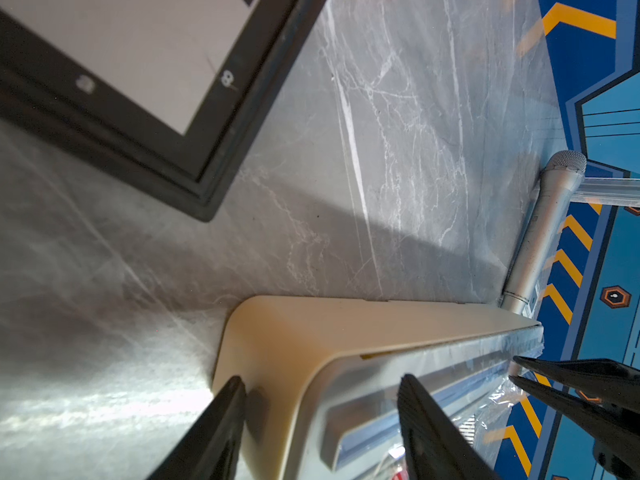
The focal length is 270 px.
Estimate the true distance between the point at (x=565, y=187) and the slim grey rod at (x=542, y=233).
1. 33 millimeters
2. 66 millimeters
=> 2
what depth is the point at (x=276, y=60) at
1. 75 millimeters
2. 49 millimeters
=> 1
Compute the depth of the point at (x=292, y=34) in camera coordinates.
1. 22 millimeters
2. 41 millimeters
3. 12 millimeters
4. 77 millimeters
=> 4
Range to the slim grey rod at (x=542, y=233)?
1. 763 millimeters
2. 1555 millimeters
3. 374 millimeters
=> 3
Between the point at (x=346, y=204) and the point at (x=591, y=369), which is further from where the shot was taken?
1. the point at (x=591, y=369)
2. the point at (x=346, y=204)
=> 1
